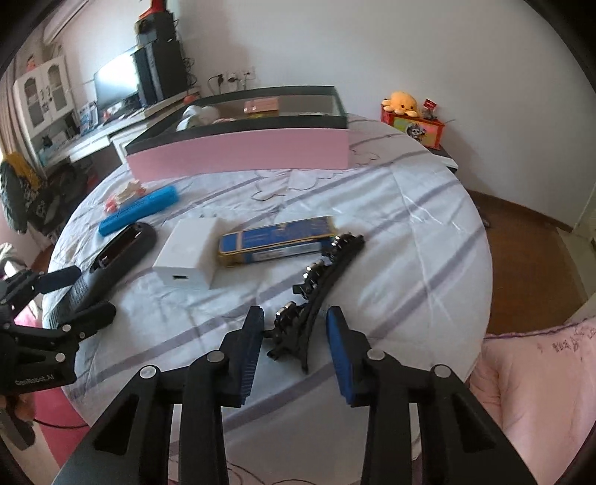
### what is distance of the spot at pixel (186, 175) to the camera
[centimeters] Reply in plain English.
The depth of the spot at pixel (186, 175) is 24.5 centimeters.

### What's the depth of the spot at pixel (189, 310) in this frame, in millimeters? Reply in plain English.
From the viewpoint of this photo, the spot at pixel (189, 310) is 130 millimeters away.

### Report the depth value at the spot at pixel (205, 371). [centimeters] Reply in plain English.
From where the picture was taken, the spot at pixel (205, 371) is about 6.7 centimeters away.

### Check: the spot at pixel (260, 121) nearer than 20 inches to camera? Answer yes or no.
Yes.

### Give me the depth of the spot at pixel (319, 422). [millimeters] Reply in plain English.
The camera is separated from the spot at pixel (319, 422) by 84 millimeters.

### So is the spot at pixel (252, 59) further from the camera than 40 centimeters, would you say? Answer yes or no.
Yes.

